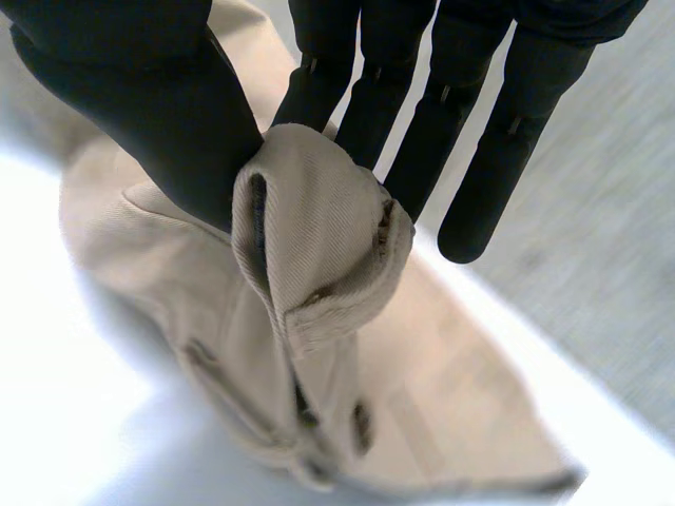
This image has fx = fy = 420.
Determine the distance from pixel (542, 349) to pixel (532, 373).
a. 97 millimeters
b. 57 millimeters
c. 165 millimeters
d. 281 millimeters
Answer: a
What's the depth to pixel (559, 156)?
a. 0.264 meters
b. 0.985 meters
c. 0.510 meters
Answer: c
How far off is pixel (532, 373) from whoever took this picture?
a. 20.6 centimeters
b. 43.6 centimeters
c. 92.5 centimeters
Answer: b
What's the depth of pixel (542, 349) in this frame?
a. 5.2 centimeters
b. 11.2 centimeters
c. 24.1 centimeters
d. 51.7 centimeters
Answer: d
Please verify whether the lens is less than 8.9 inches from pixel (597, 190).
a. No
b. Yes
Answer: a
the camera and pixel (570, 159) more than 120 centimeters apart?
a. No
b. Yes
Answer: a
